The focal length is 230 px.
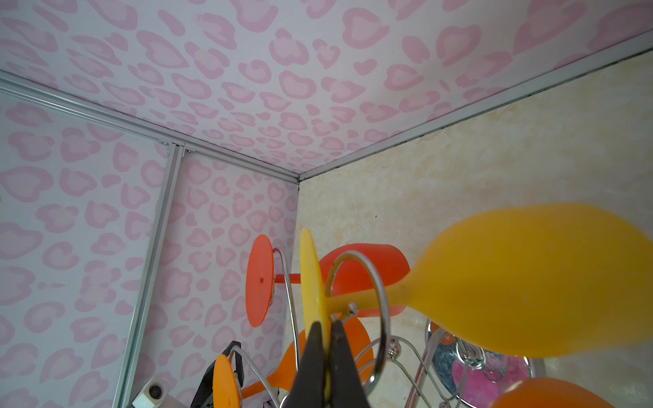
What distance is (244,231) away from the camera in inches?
30.45

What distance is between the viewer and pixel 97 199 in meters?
0.56

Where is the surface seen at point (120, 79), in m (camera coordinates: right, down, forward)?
(-0.418, -0.242, 0.467)

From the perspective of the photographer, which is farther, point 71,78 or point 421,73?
point 71,78

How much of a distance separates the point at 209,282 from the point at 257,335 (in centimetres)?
23.9

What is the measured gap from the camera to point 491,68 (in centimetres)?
35.4

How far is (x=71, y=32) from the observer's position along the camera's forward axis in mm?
374

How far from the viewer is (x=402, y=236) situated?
0.47 m

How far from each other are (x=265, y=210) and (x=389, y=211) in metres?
0.48

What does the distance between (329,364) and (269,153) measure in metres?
0.72

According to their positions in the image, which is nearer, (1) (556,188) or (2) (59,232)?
(1) (556,188)

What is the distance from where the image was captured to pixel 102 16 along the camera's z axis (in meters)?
0.34

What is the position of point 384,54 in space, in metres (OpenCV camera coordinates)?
(0.092, -0.219, 0.353)

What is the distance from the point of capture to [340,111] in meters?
0.49

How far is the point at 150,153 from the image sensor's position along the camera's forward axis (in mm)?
628

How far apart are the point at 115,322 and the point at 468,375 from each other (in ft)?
2.48

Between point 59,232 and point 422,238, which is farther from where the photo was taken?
point 59,232

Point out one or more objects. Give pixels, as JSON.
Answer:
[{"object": "red glass", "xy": [364, 269]}, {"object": "yellow glass", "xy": [529, 279]}]
